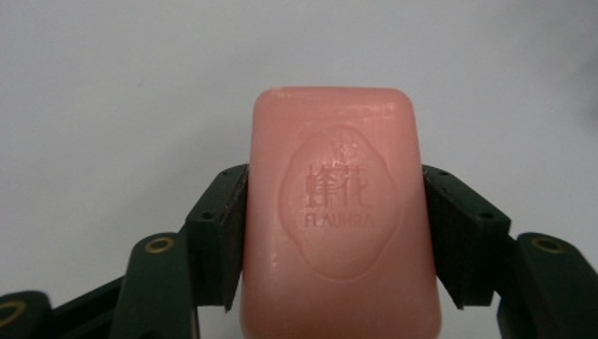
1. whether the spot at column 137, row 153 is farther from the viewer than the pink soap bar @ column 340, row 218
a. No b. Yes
b
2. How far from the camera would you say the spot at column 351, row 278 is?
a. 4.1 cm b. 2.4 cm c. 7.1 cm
c
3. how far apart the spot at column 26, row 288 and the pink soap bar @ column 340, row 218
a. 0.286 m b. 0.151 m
b
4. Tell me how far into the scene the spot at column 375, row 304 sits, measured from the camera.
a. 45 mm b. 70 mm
b
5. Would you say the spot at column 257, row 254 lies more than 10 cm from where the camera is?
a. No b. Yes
a
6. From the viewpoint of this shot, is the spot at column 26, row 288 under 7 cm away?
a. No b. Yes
a
